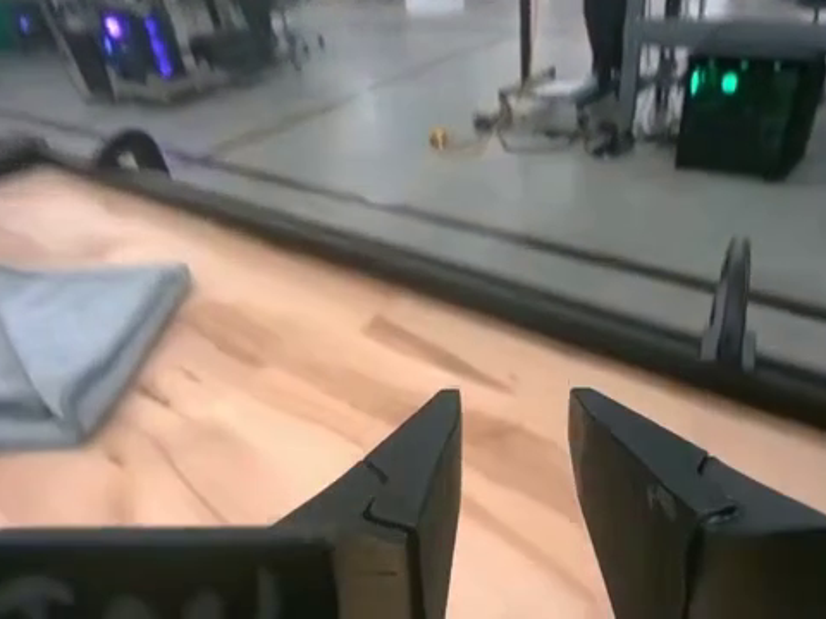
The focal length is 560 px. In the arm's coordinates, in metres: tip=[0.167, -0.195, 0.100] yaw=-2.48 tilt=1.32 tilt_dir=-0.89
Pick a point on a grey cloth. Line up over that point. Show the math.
Grey cloth: pixel (55, 346)
Where the gripper would land: below the image
Offset right in the image ≈ -0.244 m
Offset up in the image ≈ 0.163 m
Image right, in the arm's axes = (cos(yaw), sin(yaw)) = (cos(-2.48), sin(-2.48)) = (-0.789, -0.614)
Image up, in the arm's axes = (-sin(yaw), cos(yaw)) = (0.614, -0.789)
Move = offset right · image right + offset up · image up = -0.244 · (-0.789, -0.614) + 0.163 · (0.614, -0.789) = (0.293, 0.021) m
Goal = tip + move = (0.167, -0.195) + (0.293, 0.021) = (0.460, -0.174) m
Distance to move = √(0.293² + 0.021²) = 0.294 m
Lined up before moving (within 0.02 m)? 0.294 ≥ 0.02, so no
